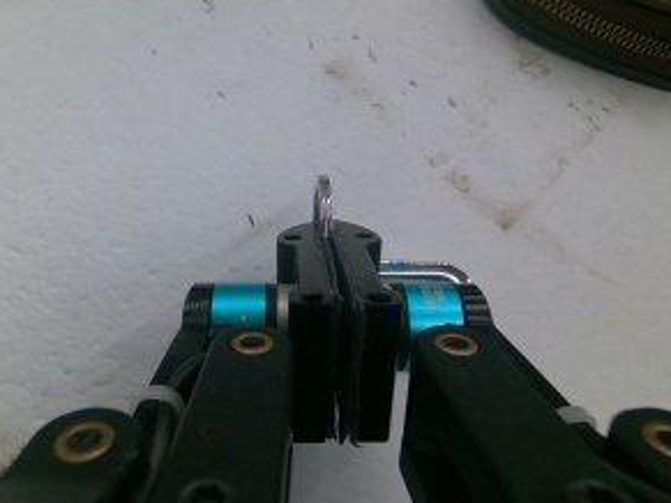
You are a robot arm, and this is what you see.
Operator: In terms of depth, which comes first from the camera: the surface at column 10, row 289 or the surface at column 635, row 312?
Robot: The surface at column 10, row 289 is closest.
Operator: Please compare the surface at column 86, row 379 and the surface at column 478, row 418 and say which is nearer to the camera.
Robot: I'd say the surface at column 478, row 418.
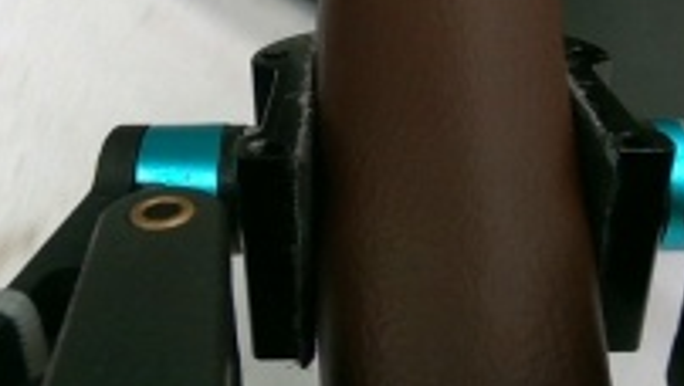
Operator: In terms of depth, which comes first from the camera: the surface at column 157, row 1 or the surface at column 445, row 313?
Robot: The surface at column 445, row 313 is closest.
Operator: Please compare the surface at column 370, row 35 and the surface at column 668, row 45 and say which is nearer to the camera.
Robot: I'd say the surface at column 370, row 35.
